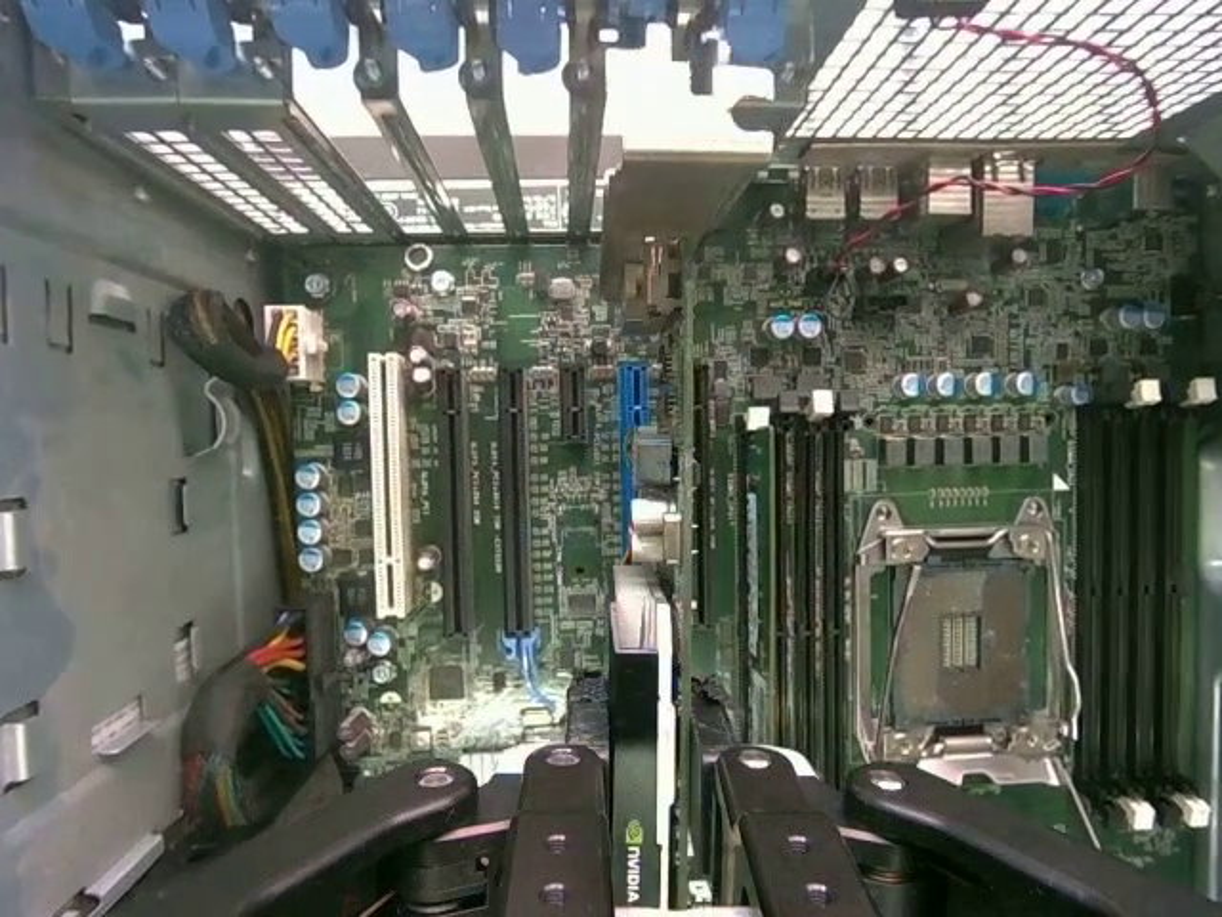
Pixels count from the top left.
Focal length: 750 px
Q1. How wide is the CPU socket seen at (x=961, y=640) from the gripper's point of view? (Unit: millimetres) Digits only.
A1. 80

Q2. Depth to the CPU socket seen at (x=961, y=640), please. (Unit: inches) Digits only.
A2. 10.6

